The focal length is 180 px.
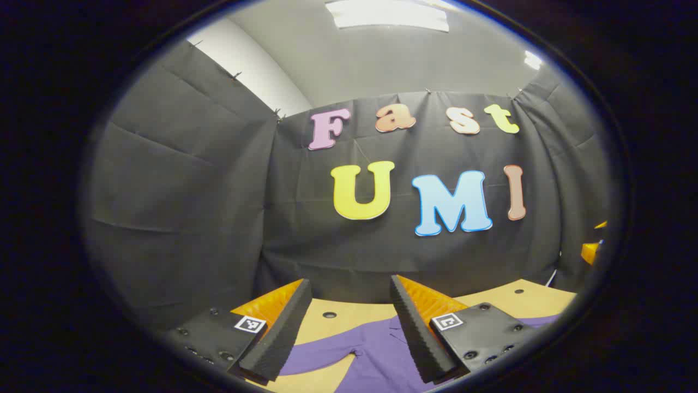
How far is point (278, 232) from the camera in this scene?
3.356ft

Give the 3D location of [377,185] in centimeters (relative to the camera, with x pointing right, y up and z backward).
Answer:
(15.6, 9.1, -92.8)

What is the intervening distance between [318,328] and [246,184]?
1026 mm

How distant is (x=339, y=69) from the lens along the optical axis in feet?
7.338

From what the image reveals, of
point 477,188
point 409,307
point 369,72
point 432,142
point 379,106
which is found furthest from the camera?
point 369,72

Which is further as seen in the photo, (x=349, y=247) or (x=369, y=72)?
(x=369, y=72)

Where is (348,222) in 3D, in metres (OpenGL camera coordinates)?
(-0.003, -0.136, -0.908)

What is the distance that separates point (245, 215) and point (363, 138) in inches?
37.58

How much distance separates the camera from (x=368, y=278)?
0.785 m

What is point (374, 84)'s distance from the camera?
250.3 centimetres

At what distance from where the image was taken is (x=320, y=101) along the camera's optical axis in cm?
294.8

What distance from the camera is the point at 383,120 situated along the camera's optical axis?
109.3 cm

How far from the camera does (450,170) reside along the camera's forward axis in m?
0.830

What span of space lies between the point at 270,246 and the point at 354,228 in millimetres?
579

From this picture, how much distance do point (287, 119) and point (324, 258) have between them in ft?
4.534

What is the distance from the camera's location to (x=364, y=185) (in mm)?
954

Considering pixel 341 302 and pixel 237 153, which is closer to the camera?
pixel 341 302

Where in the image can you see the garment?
(376, 355)
